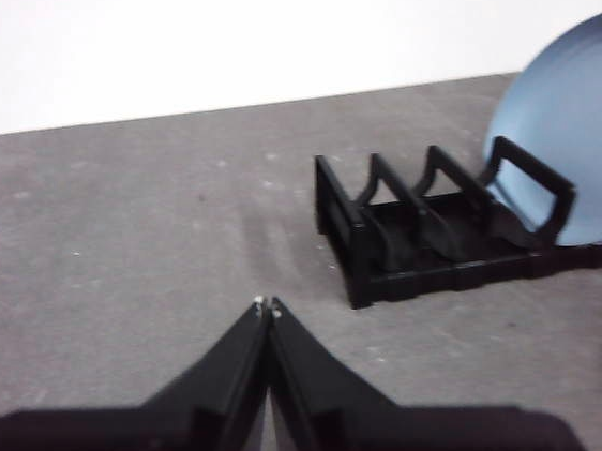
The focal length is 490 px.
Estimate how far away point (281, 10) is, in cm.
72.4
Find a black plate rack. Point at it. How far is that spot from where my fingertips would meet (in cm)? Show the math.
Where the fingertips would meet: pixel (267, 314), depth ≈ 13.3 cm
Black plate rack: pixel (405, 247), depth ≈ 39.5 cm
Ahead = object depth - fingertip depth = 39.5 - 13.3 = 26.2 cm
Right of the fingertips ≈ 11.2 cm
Down from the fingertips ≈ -0.1 cm
Distance = √(ahead² + right² + down²) = √(26.2² + 11.2² + (-0.1)²) = 28.5 cm
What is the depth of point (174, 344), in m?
0.358
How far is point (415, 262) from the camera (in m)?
0.387
